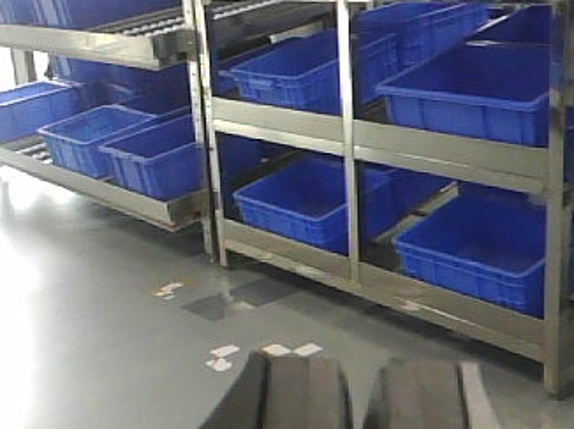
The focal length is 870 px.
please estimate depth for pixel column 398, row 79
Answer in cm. 211.0 cm
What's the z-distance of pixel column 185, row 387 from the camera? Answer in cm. 219.2 cm
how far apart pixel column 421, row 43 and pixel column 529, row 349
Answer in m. 0.878 m
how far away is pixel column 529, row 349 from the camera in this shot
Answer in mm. 1983 mm
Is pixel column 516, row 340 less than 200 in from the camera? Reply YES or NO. YES
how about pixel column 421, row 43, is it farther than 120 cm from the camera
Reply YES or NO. YES
